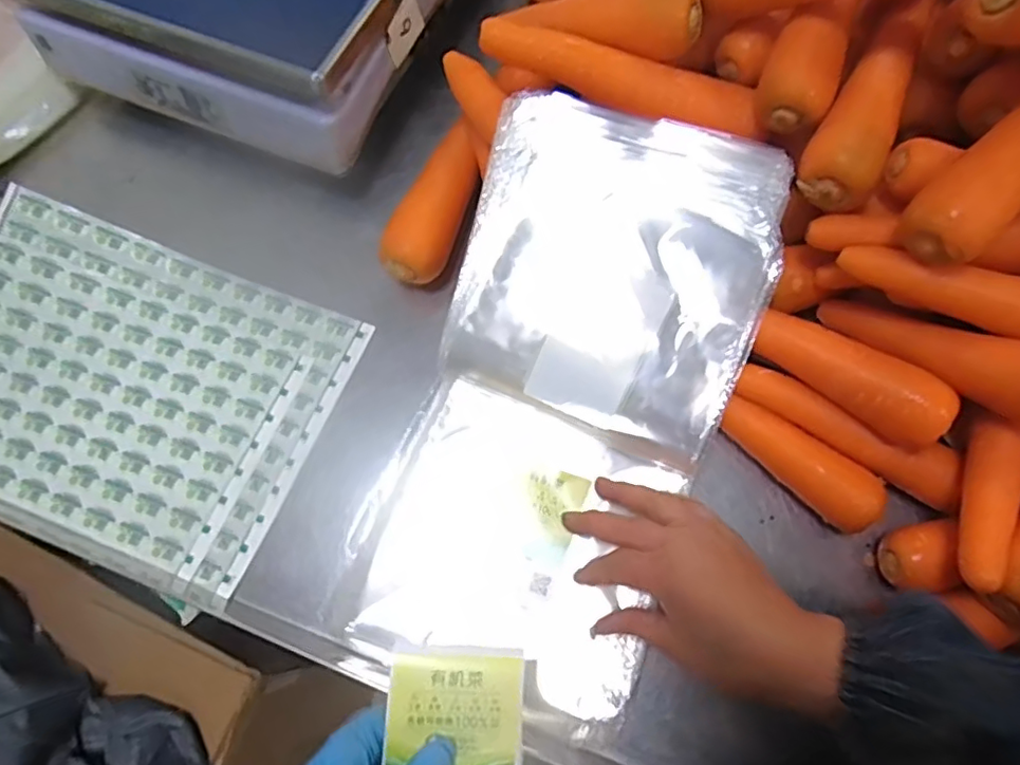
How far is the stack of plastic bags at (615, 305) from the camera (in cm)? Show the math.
Endpoints: (709, 129), (620, 451)
Actual size ≈ 21.7 cm
Size in pixels = √((709 - 620)² + (451 - 129)²) = 334 px
Focal length ≈ 610 px
Depth = focal length · actual size / size in pixels = 610 · 21.7 / 334 = 39.6 cm
